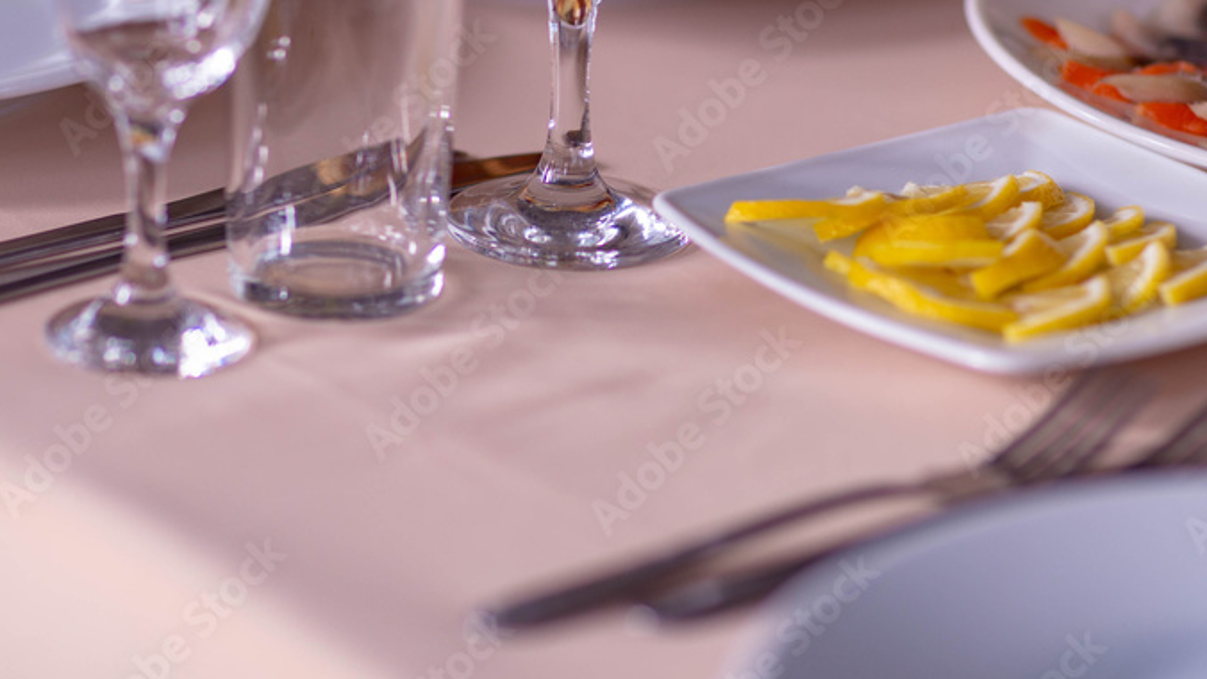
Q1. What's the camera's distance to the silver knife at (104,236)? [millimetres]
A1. 649 millimetres

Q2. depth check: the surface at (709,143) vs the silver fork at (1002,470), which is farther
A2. the surface at (709,143)

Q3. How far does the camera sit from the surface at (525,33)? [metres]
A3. 0.815 metres

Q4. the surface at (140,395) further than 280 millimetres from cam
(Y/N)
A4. Y

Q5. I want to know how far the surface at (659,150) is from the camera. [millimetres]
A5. 732 millimetres

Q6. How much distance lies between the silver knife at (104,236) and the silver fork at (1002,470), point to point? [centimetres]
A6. 22.3 centimetres

